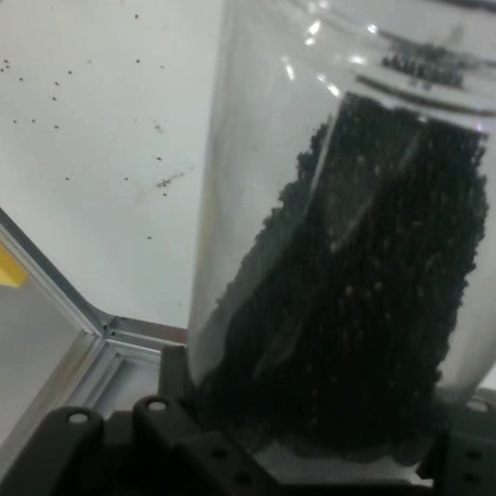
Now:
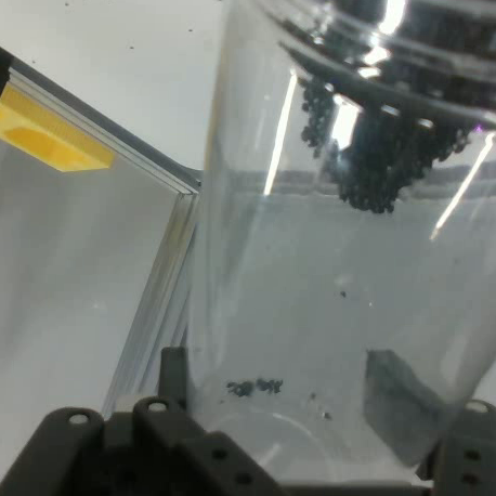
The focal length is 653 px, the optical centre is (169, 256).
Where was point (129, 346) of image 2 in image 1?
out of view
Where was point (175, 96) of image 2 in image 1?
[98, 235]
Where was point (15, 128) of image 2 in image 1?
out of view
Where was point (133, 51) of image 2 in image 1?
[68, 182]
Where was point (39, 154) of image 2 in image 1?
out of view
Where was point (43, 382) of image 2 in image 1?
out of view
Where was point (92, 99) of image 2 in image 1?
[17, 215]
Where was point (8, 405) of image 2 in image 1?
out of view
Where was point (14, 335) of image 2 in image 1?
out of view
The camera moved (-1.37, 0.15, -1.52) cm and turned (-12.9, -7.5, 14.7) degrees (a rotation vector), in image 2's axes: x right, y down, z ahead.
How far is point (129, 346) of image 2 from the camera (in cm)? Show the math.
Match in image 1: out of view, so can't triangulate
Estimated depth: about 100.0 cm
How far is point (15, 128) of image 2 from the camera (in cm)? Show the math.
Match in image 1: out of view, so can't triangulate
Estimated depth: about 96.1 cm
